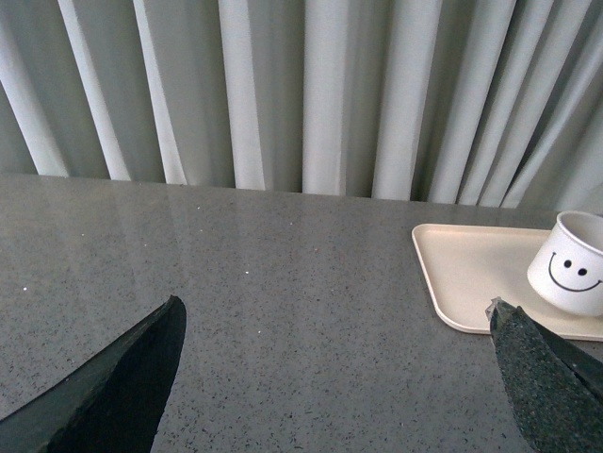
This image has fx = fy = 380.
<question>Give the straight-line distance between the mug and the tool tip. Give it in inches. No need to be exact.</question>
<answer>16 inches.</answer>
